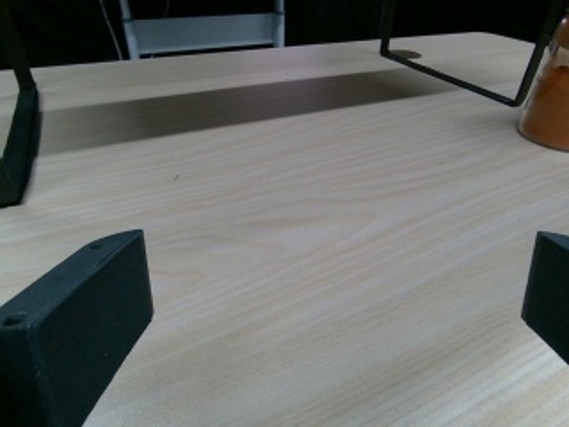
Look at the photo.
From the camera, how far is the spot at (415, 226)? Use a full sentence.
The estimated depth of the spot at (415, 226) from the camera is 23.6 centimetres.

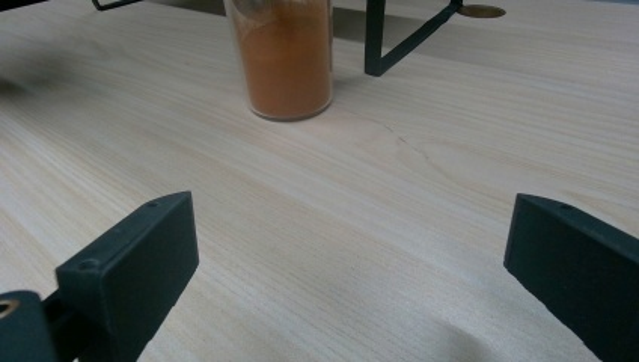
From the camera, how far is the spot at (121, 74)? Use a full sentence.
The estimated depth of the spot at (121, 74) from the camera is 38.0 centimetres.

